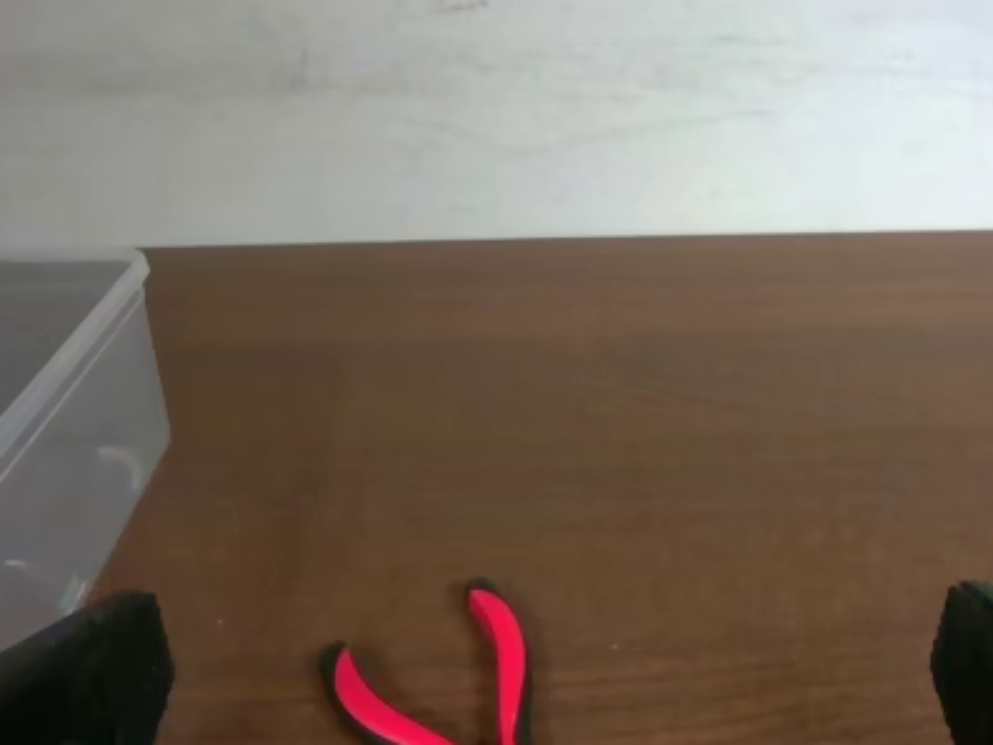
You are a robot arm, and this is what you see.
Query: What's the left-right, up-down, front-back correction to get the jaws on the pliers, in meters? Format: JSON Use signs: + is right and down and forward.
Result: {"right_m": -0.041, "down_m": 0.151, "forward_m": 0.101}
